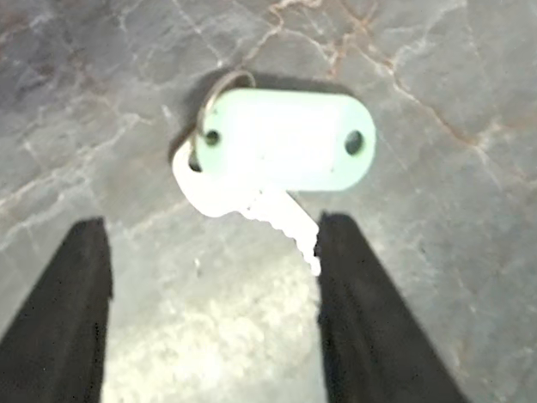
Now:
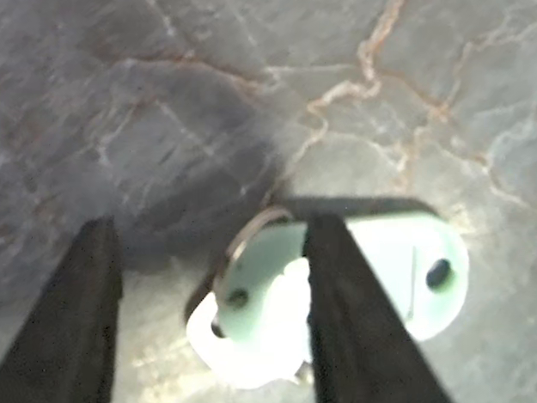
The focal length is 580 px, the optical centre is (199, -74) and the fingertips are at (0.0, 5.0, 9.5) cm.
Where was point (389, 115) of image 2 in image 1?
[326, 22]
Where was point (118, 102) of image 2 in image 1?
out of view
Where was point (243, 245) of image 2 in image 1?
[215, 96]
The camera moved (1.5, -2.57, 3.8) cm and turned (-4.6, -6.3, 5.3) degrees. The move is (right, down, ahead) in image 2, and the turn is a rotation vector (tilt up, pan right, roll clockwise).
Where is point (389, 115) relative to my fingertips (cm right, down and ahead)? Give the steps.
Match in image 1: (326, 22)
Lens distortion: small
Without the rotation = (326, 22) rotated by (4.6, 6.3, -5.3) degrees = (400, -38)
Shift in y = -38 - 115 = -153 px
Pixels from centre = -38 - (-74) = 36 px
Depth = (focal length · move down - pixels from centre · move ahead) / shift = (580 · (-2.57) - 36 · 3.8) / (-153) = (-1490.6 - 136.8) / (-153) = -1627.4 / (-153) = 10.6 cm
Right of the camera ≈ 3.5 cm
Down from the camera ≈ 3.3 cm
From the fingertips = (right, down, depth) - fingertips = (3.5, 3.3, 10.6) - (0.0, 5.0, 9.5) = (3.5, -1.7, 1.1) cm
Between the fingers? no
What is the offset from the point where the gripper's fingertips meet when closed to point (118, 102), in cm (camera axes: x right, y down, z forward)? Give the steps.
Match in image 1: out of view, so can't triangulate
Estimated depth ≈ 10.0 cm
Right of the camera ≈ -1.4 cm
Down from the camera ≈ 2.8 cm
From the fingertips = (right, down, depth) - fingertips = (-1.4, 2.8, 10.0) - (0.0, 5.0, 9.5) = (-1.4, -2.2, 0.5) cm
Between the fingers? maybe
